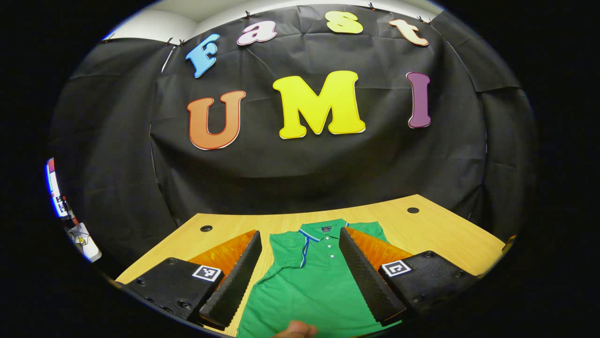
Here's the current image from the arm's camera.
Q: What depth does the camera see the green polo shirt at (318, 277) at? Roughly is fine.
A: 0.25 meters
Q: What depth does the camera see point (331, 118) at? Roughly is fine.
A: 0.53 meters
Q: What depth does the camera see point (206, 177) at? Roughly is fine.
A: 0.62 meters
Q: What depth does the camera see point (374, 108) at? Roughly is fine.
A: 0.50 meters
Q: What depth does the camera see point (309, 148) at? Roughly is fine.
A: 0.57 meters
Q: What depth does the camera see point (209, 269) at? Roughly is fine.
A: 0.06 meters
